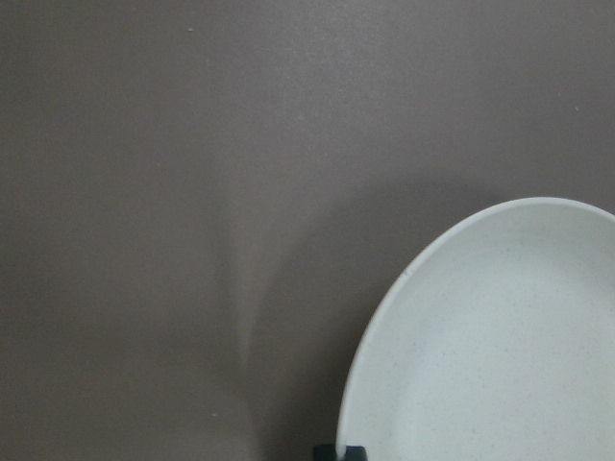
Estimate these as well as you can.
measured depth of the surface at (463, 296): 198 millimetres.
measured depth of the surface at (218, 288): 182 millimetres.
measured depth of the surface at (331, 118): 210 millimetres.
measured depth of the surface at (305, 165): 203 millimetres.
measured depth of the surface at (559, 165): 247 millimetres.
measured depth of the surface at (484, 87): 240 millimetres.
